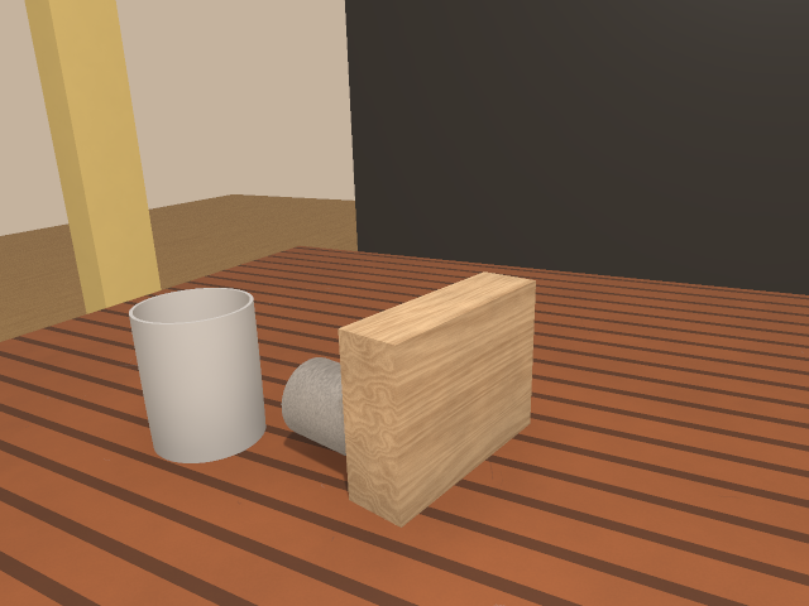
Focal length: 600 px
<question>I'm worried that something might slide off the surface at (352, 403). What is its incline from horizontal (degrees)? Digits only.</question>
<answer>90</answer>
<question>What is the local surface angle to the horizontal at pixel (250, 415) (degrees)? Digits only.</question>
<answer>89</answer>
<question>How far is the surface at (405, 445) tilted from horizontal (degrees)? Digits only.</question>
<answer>90</answer>
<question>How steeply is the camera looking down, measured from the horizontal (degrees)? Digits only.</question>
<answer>18</answer>
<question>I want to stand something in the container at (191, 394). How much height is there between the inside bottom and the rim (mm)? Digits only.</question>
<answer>65</answer>
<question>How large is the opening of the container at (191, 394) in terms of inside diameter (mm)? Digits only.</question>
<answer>54</answer>
